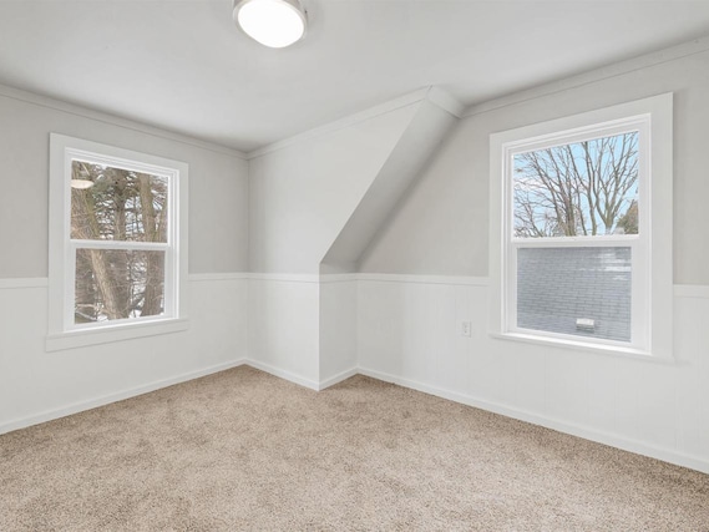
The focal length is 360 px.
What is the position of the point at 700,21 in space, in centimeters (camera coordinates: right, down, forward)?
(170, -120, 176)

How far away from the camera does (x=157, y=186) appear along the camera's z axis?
324 cm

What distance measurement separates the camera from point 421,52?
78.8 inches

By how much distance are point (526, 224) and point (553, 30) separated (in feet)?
3.92

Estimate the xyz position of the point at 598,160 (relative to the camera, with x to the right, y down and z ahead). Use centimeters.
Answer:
(157, -68, 230)

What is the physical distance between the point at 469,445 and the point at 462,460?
18 centimetres

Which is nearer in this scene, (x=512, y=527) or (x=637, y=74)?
(x=512, y=527)

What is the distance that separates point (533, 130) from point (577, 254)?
0.89 m

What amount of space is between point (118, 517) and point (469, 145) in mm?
3015

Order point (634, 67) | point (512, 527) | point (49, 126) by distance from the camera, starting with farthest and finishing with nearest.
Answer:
point (49, 126) > point (634, 67) > point (512, 527)

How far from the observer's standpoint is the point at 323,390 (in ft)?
10.2

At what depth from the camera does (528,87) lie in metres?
2.42

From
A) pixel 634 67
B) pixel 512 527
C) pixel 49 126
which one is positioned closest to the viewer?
pixel 512 527

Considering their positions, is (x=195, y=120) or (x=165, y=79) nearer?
(x=165, y=79)

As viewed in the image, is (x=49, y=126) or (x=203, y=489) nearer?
(x=203, y=489)

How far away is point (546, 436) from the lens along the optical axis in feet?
7.50

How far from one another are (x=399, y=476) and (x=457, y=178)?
2.08 metres

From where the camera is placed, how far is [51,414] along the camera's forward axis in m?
2.55

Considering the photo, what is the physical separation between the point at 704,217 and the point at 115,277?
4.01 metres

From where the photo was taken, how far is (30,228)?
8.10ft

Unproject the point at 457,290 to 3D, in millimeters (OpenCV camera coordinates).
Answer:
(816, 196, 2825)

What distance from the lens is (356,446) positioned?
7.21 ft

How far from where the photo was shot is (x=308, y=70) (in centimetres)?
217
